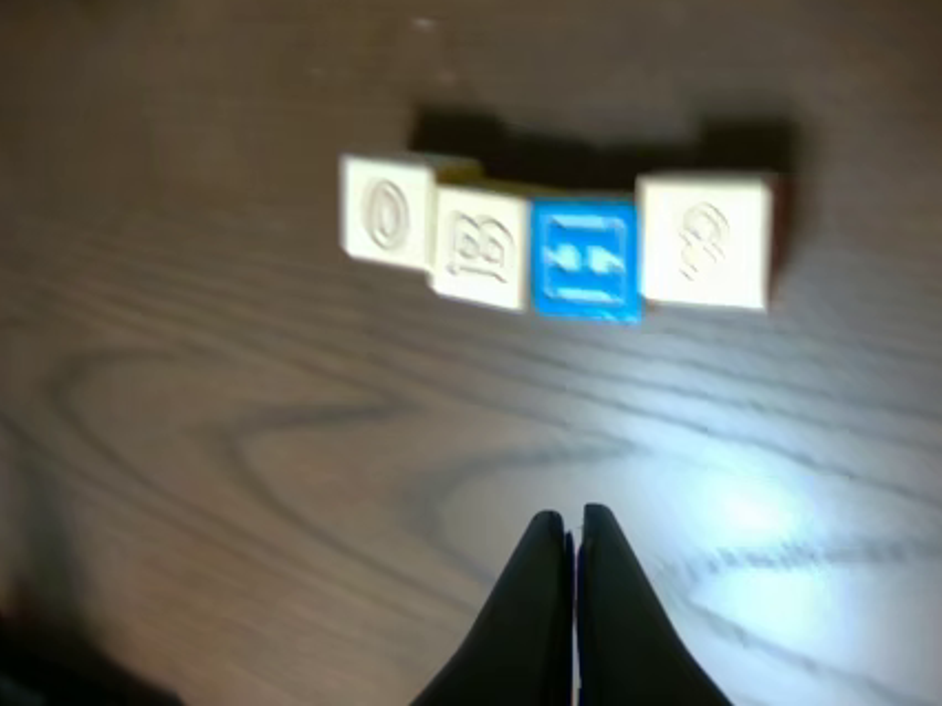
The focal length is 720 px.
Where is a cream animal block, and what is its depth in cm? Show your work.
Position in the image: (706, 209)
Edge pixels: (705, 173), (705, 304)
Apparent size = 304 − 173 = 131 px
Physical size ≈ 3.1 cm
Depth = focal length × physical size / apparent size = 720 × 3.1 / 131 = 17.0 cm
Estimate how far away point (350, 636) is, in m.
0.296
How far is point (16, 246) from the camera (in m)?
0.330
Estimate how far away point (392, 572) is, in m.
0.278
